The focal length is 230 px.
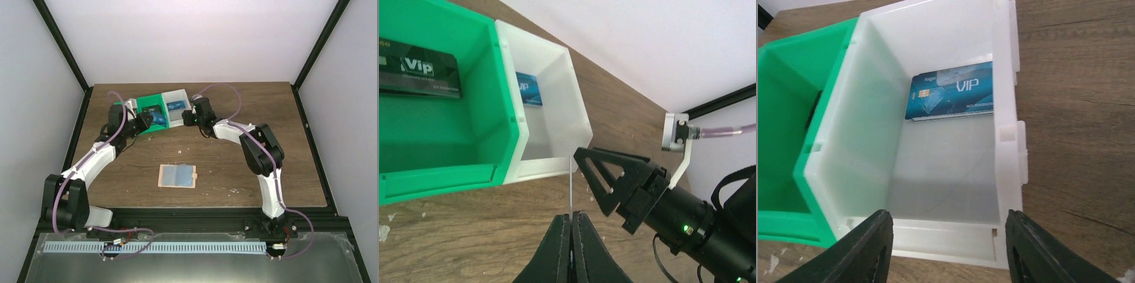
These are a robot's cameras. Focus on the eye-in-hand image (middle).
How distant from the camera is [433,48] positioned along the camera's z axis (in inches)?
10.27

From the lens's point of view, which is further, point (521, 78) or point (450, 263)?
point (521, 78)

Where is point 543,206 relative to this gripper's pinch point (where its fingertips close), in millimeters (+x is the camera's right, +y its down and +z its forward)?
(-38, 52, 224)

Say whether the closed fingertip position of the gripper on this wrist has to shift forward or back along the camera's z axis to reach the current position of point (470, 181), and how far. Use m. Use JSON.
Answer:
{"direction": "forward", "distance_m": 0.129}

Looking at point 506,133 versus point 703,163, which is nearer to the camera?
point 506,133

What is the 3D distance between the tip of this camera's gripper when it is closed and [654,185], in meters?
0.14

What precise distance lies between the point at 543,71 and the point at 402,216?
0.866 feet

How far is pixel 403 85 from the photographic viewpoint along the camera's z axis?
23.2 centimetres

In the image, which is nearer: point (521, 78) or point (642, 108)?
point (521, 78)

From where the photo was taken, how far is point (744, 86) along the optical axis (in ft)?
2.33

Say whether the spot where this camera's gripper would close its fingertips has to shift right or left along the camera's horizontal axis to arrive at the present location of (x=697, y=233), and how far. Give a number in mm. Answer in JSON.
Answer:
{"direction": "right", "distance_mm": 120}

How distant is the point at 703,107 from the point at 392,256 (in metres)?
0.89

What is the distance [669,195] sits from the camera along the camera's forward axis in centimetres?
23.3

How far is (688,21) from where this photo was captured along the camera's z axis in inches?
18.55

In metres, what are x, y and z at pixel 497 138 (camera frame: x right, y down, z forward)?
(-0.075, -0.005, 0.237)

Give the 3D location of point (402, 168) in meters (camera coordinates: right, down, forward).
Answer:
(-0.160, 0.024, 0.219)

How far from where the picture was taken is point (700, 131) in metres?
0.23

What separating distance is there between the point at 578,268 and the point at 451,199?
0.23 m

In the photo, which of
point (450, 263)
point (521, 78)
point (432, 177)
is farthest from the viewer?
point (521, 78)

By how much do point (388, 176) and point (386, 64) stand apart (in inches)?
4.94

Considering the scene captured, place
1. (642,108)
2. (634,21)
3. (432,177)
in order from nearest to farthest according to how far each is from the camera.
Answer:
1. (432,177)
2. (634,21)
3. (642,108)

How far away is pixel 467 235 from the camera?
0.24 metres

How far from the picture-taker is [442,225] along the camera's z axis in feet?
0.75

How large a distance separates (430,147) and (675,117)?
0.26m

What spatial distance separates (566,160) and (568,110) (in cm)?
7.3

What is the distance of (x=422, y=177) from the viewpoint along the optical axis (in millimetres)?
191

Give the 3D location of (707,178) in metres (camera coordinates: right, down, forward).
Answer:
(0.451, 0.114, 0.747)
